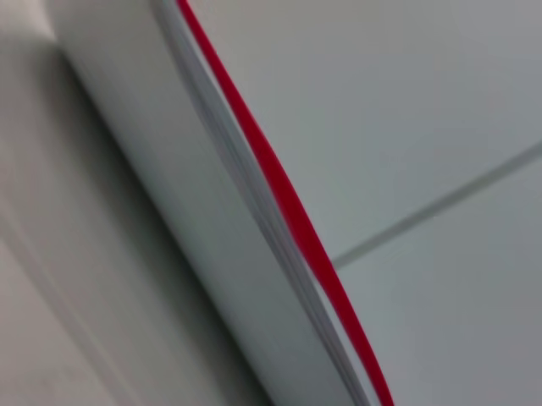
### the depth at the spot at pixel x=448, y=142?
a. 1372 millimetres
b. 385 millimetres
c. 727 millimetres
b

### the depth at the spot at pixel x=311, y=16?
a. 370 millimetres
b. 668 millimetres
a

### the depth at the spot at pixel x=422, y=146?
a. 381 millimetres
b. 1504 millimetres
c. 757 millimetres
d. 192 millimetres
a

